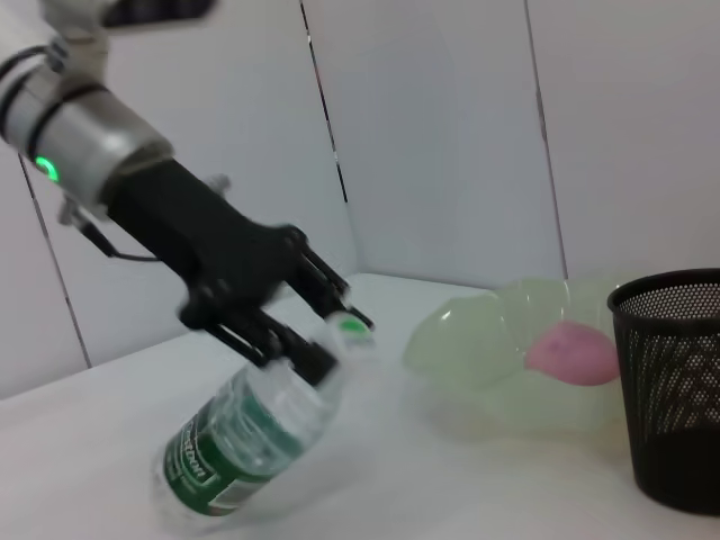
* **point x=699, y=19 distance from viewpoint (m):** 0.516
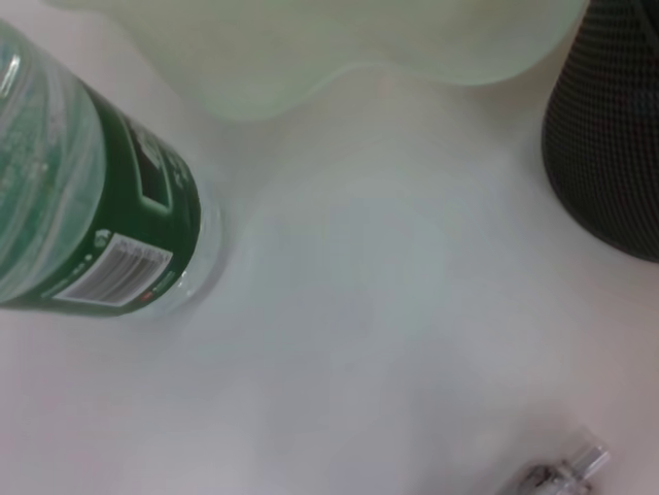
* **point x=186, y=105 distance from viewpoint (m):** 0.227
